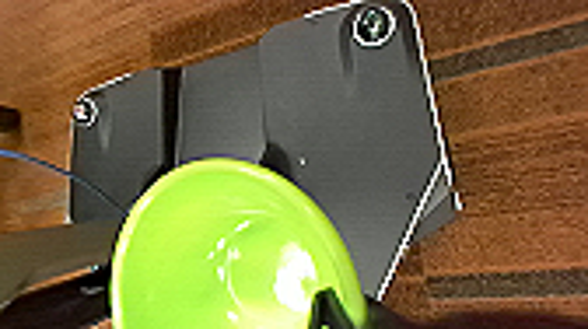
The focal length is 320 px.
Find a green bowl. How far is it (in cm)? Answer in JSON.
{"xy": [232, 253], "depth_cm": 17.0}
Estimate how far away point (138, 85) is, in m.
0.582
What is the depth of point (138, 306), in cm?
14.1
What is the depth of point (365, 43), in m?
0.426
